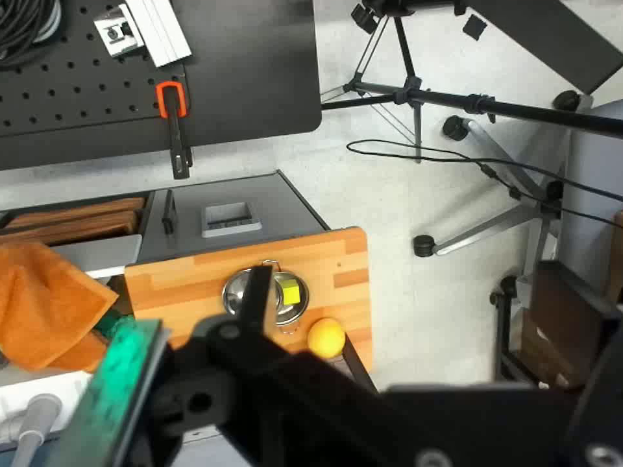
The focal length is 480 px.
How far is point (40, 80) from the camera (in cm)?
48.6
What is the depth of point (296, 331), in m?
0.821
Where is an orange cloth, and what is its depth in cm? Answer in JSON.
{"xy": [11, 296], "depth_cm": 65.1}
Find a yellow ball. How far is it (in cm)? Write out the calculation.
Position in the image: (326, 335)
Opposite edges: (313, 324), (340, 352)
Span in the image = sqrt((340 - 313)^2 + (352 - 324)^2) = 39 px
Physical span ≈ 6.6 cm
Depth = focal length * physical span / span in the image = 480 * 6.6 / 39 = 81.2 cm
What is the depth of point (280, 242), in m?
0.763
